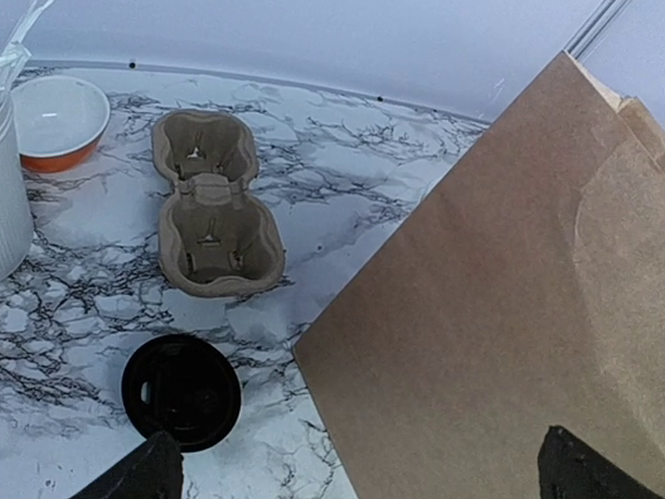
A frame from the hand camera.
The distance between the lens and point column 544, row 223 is 6.2 inches.
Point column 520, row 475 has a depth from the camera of 7.2 inches.
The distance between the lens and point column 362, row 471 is 11.8 inches.
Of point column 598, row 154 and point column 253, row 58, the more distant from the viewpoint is point column 253, row 58.
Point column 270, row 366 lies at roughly 13.8 inches from the camera.
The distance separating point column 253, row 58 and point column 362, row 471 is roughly 21.4 inches.
